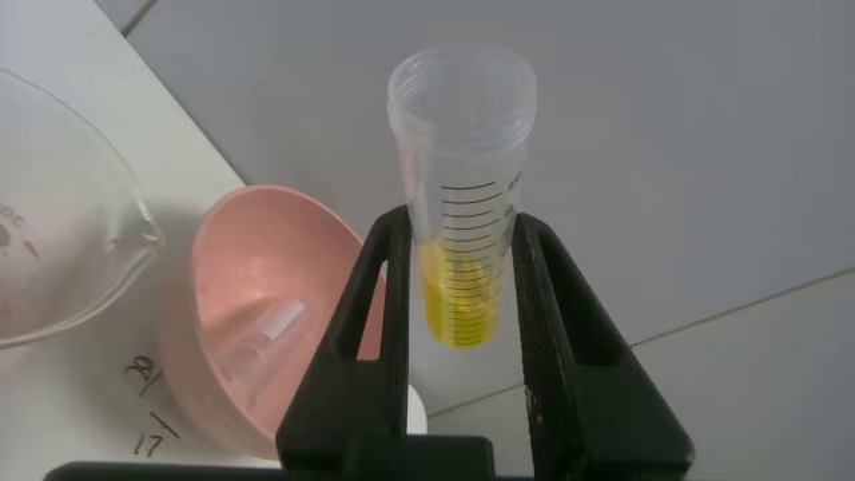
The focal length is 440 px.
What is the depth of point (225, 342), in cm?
24.4
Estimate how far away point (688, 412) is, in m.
0.368
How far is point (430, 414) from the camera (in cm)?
42.1
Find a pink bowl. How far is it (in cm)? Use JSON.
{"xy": [277, 247], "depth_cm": 27.4}
